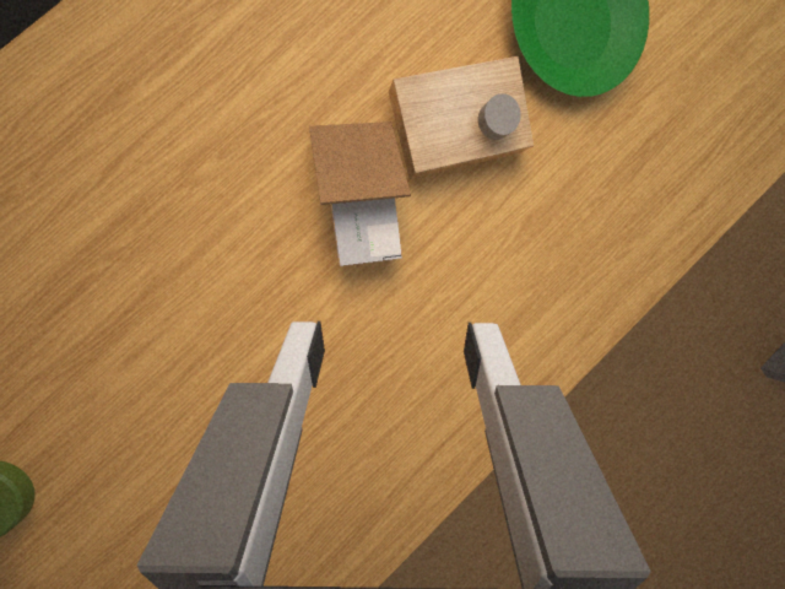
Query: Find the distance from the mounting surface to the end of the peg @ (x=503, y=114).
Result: 0.8 inches
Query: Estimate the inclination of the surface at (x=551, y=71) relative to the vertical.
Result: 66 deg
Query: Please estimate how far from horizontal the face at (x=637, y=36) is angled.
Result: 24 deg
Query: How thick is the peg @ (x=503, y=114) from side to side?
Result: 1.8 inches
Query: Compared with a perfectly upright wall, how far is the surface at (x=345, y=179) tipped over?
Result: 60 deg
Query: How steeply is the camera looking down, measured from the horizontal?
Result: 77 deg
